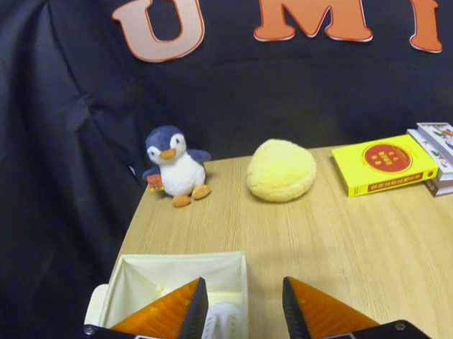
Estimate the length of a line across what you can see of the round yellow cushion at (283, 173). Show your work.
Physical span ≈ 15.2 cm
Opposite edges: (251, 159), (311, 186)
Span in pixels = √((311 − 251)² + (186 − 159)²) = 66 px
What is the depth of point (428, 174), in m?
0.455
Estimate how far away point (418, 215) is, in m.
0.431
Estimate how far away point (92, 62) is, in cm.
59.8
